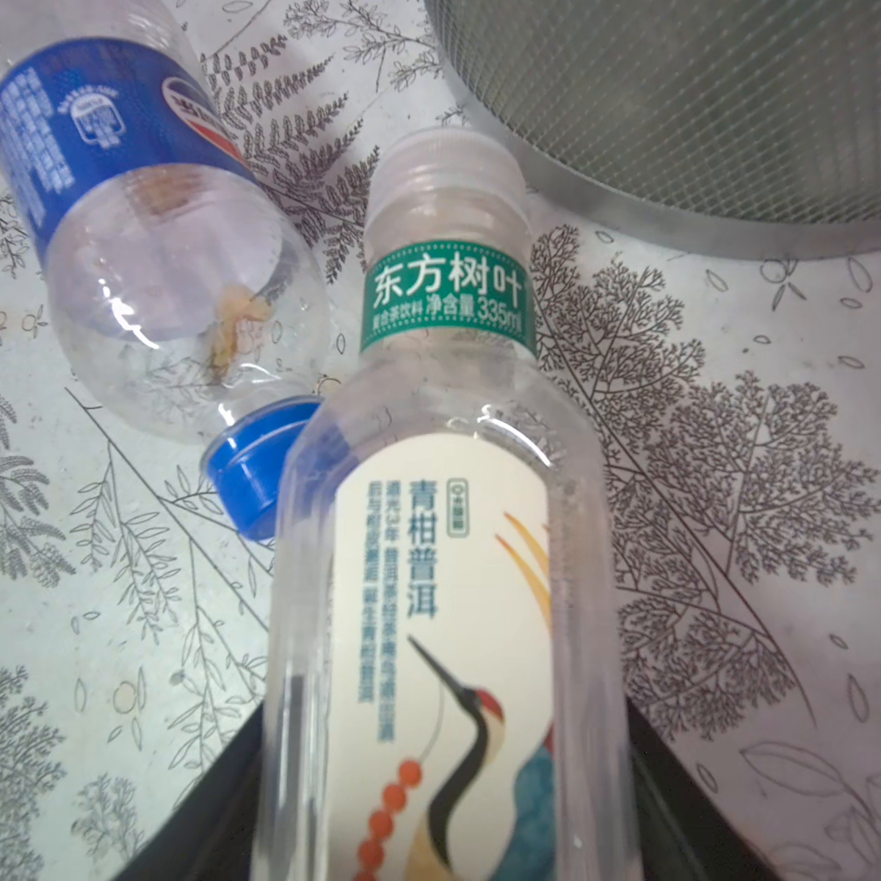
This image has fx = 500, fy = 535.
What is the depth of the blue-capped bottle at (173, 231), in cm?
10.9
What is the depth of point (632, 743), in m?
0.075
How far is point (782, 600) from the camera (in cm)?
11.7
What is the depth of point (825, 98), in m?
0.096
